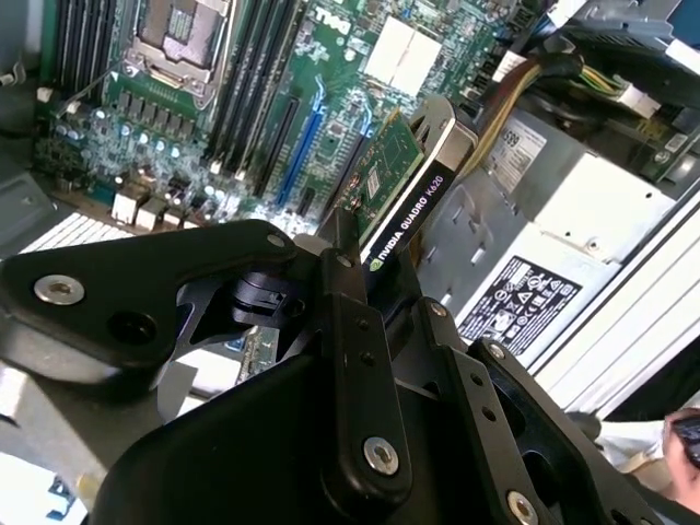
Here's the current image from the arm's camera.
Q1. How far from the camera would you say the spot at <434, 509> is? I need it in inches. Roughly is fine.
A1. It's about 3 in away.

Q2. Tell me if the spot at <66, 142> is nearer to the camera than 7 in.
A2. no

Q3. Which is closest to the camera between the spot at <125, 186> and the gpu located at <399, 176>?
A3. The gpu located at <399, 176>, by the look of it.

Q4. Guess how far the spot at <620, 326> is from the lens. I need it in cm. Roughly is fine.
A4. Maybe 48 cm.

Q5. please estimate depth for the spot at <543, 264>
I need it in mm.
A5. 248 mm from the camera.

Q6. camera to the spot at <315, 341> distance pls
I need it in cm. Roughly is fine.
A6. It's about 10 cm away.

